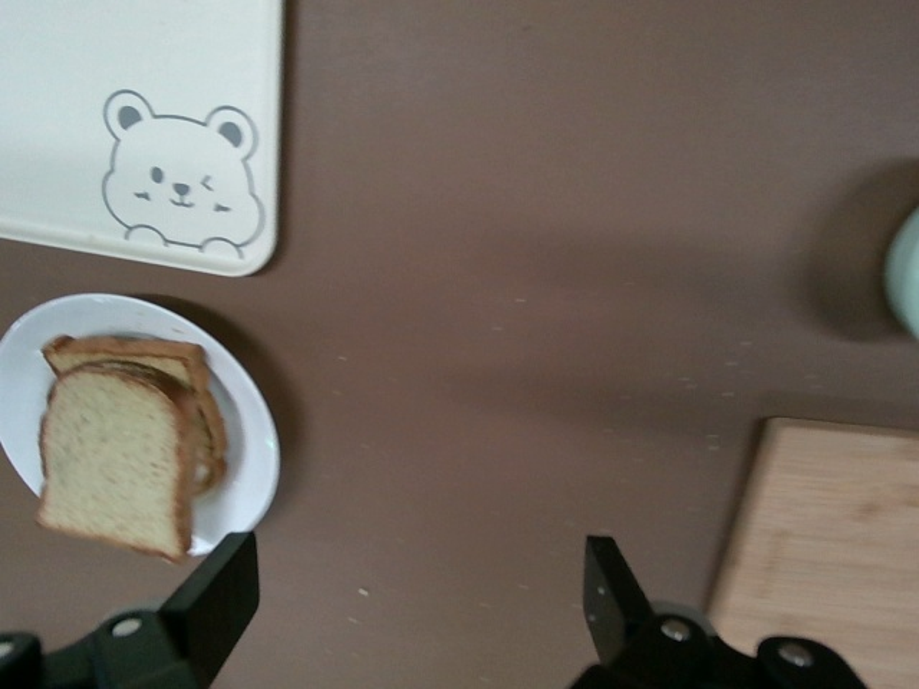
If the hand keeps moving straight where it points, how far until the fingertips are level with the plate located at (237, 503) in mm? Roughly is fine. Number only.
275
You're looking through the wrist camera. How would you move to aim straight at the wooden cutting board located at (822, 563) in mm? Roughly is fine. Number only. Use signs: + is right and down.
(292, 138)
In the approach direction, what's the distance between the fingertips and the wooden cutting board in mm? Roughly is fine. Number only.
246
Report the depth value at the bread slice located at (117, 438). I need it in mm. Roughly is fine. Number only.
387
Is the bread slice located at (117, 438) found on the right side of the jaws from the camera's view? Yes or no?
no
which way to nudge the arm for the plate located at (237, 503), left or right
left
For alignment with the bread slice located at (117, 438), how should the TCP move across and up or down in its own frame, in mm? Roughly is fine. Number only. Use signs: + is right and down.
(-230, 31)
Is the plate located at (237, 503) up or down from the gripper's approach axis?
down
